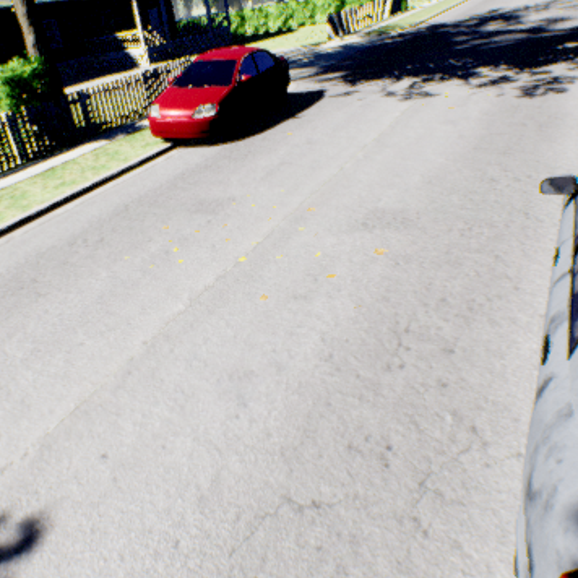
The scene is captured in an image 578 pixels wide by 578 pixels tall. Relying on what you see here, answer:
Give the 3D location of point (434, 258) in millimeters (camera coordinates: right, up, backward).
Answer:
(1480, 334, -5746)

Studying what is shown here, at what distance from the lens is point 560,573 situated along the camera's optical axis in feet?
6.02

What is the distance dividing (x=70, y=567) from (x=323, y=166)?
23.8 feet

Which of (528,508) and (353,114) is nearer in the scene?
(528,508)

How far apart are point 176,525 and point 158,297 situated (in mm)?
2842

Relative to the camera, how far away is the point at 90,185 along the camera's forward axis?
30.6 feet

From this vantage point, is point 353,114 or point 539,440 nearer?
point 539,440

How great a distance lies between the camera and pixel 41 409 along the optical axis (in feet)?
13.6

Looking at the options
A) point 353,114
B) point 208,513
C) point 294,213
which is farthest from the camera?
point 353,114

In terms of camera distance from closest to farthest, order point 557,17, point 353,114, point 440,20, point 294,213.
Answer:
point 294,213 → point 353,114 → point 557,17 → point 440,20

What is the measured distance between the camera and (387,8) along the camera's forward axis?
112 feet

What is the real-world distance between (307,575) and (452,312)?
2724 mm

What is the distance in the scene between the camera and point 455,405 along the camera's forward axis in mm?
3905

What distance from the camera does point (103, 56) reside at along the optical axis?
1237 inches

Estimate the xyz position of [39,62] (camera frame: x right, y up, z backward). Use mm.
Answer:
(-6180, 5615, -11801)

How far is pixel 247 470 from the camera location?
11.5ft

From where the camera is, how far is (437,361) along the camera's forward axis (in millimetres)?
4322

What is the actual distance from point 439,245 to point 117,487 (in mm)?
4178

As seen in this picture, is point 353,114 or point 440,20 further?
point 440,20

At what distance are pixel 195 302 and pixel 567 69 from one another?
1215 centimetres

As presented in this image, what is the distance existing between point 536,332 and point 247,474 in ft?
8.65

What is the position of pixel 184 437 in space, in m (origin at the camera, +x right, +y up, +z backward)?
(-0.78, -1.07, -3.78)

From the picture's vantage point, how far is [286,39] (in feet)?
105
